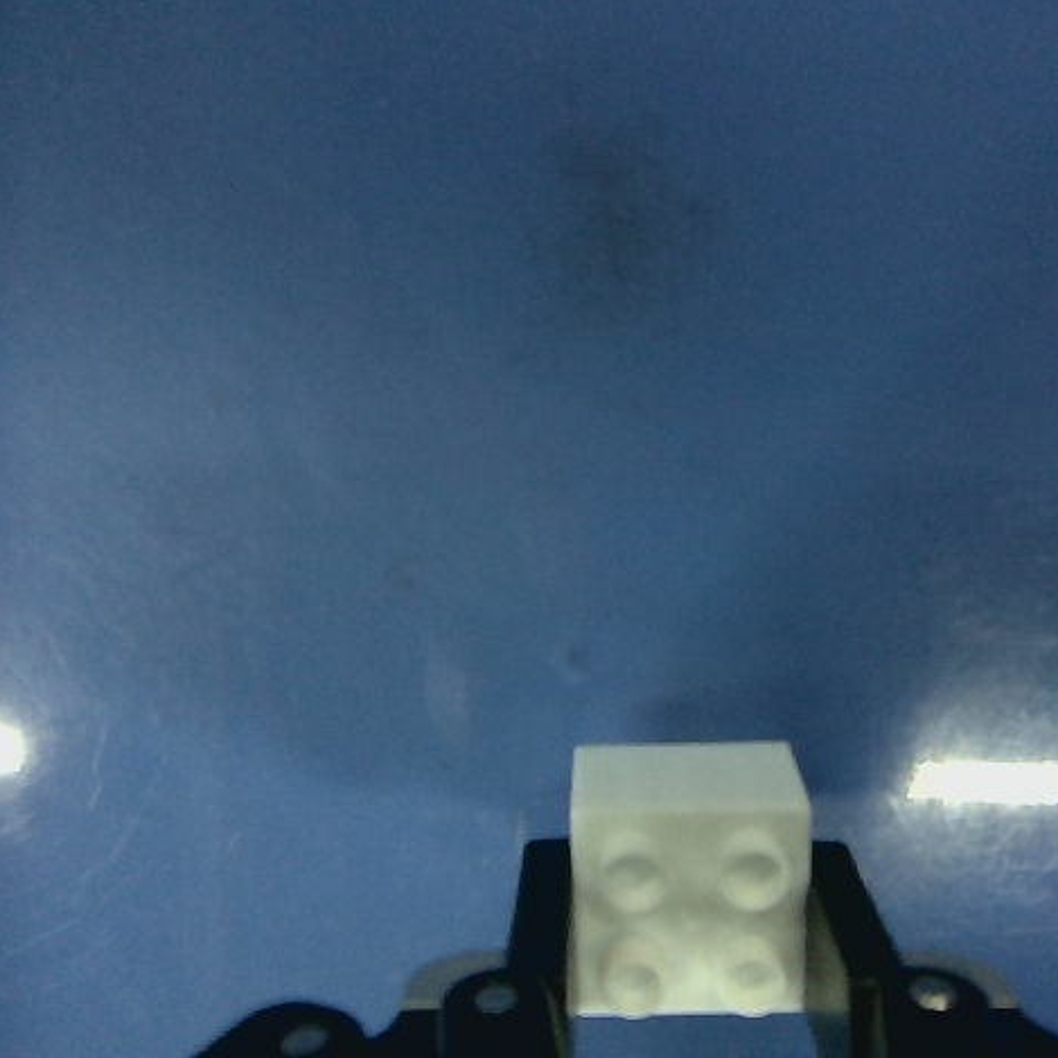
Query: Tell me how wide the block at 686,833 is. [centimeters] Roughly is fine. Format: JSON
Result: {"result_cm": 3}
